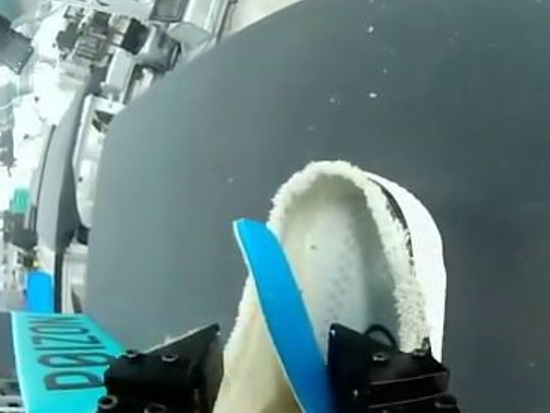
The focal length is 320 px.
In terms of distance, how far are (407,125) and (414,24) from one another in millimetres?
72

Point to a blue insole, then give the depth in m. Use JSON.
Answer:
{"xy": [287, 337], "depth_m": 0.099}

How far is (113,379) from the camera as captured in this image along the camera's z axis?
0.231 ft

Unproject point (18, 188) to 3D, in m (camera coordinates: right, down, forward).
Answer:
(-4.014, -0.326, 3.780)

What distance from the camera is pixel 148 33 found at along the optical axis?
6.310 ft

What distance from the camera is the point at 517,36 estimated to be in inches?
4.59

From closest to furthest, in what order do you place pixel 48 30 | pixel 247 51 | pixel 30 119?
pixel 247 51
pixel 48 30
pixel 30 119

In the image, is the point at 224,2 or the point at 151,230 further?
the point at 224,2

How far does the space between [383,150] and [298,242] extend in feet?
0.245

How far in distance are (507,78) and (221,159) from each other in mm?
223

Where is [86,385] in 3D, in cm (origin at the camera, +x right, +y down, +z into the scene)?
(-18.2, 17.0, 23.0)

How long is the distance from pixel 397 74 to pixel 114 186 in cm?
44.4

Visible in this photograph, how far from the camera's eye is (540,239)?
0.105 metres

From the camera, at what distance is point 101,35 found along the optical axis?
288.4 cm

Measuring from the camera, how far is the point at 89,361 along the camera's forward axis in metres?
0.291

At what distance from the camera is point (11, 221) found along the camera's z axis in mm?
3705

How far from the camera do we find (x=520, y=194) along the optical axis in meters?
0.114

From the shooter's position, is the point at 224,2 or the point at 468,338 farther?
the point at 224,2
